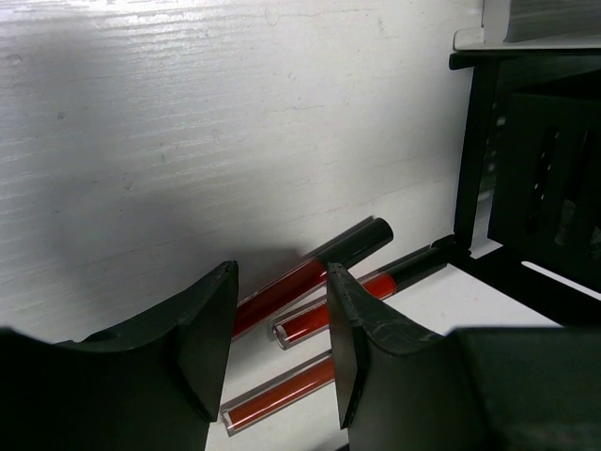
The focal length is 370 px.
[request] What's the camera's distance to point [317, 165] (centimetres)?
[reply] 15.3 centimetres
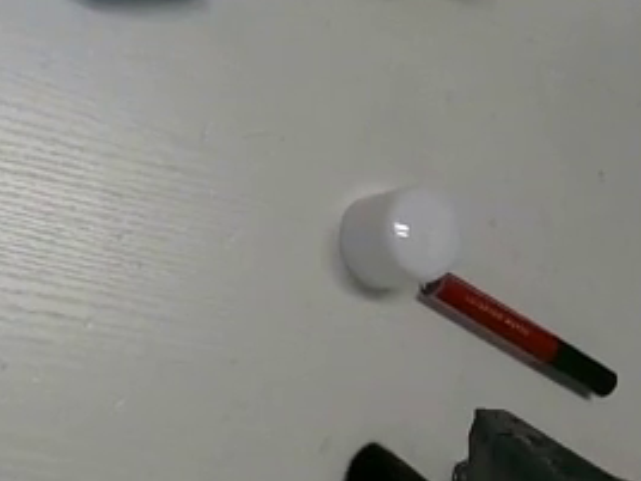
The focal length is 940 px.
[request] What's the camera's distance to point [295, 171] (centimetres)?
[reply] 35.3 centimetres
